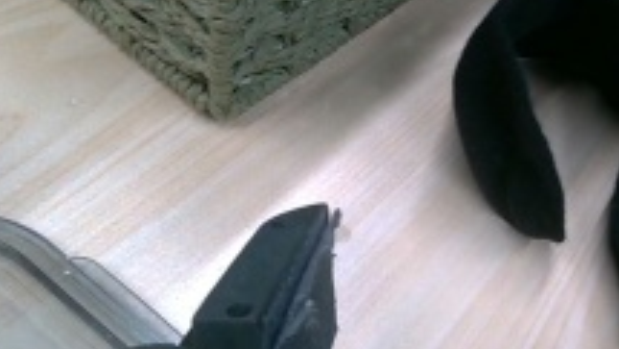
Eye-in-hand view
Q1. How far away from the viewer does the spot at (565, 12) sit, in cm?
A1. approximately 20.4 cm

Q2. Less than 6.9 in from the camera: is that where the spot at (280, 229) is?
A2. yes

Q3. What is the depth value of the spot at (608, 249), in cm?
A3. approximately 19.4 cm

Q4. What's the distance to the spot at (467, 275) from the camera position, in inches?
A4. approximately 7.1 in

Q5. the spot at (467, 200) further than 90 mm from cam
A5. yes

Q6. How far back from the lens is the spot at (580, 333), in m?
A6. approximately 0.176 m

